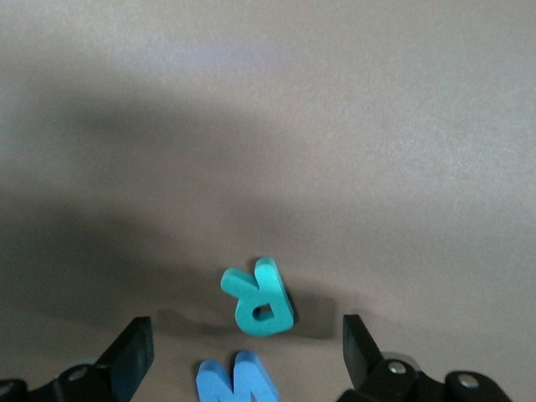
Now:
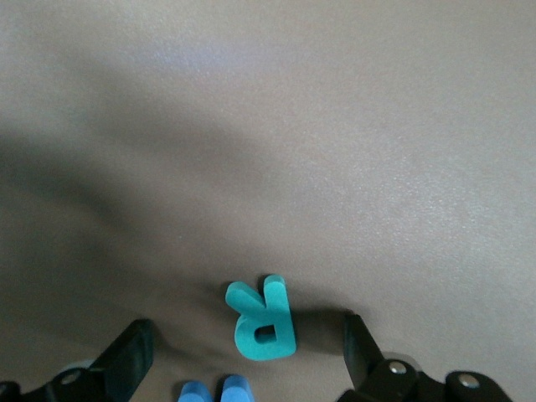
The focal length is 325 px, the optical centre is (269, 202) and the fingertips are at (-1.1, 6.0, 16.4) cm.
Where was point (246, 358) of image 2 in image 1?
[250, 336]
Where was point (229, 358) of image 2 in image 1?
[237, 336]
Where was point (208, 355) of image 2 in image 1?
[217, 335]
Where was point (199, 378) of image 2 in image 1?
[213, 356]
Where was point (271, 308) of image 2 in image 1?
[264, 289]
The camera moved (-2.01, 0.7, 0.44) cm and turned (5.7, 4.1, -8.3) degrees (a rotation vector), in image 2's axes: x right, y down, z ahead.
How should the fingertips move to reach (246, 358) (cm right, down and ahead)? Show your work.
Match in image 1: (250, 336)
Lens distortion: small
With the camera's turn undone = (250, 336) rotated by (-5.7, -4.1, 8.3) degrees = (202, 371)
Shift in x = 202 − 246 = -44 px
Pixels from centre = 202 − 269 = -67 px
Depth = (focal length × move right − pixels from centre × move ahead) ÷ shift = (325 × (-2.01) − (-67) × 0.44) ÷ (-44) = (-653.25 − (-29.48)) ÷ (-44) = -623.77 ÷ (-44) = 14.2 cm
Right of the camera = (x − centre x) × depth ÷ focal length = (246 − 269) × 14.2 ÷ 325 = -1.0 cm
Down from the camera = (y − centre y) × depth ÷ focal length = (358 − 202) × 14.2 ÷ 325 = 6.8 cm
From the fingertips = (right, down, depth) − fingertips = (-1.0, 6.8, 14.2) − (-1.1, 6.0, 16.4) = (0.1, 0.8, -2.2) cm
Would the fingertips close on that exact spot? yes
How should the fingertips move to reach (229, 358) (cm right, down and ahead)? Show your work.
Match in image 1: (237, 336)
Lens distortion: small
With the camera's turn undone = (237, 336) rotated by (-5.7, -4.1, 8.3) degrees = (189, 369)
Shift in x = 189 − 229 = -40 px
Pixels from centre = 189 − 269 = -80 px
Depth = (focal length × move right − pixels from centre × move ahead) ÷ shift = (325 × (-2.01) − (-80) × 0.44) ÷ (-40) = (-653.25 − (-35.2)) ÷ (-40) = -618.05 ÷ (-40) = 15.5 cm
Right of the camera = (x − centre x) × depth ÷ focal length = (229 − 269) × 15.5 ÷ 325 = -1.9 cm
Down from the camera = (y − centre y) × depth ÷ focal length = (358 − 202) × 15.5 ÷ 325 = 7.4 cm
From the fingertips = (right, down, depth) − fingertips = (-1.9, 7.4, 15.5) − (-1.1, 6.0, 16.4) = (-0.8, 1.4, -0.9) cm
Would the fingertips close on that exact spot? maybe
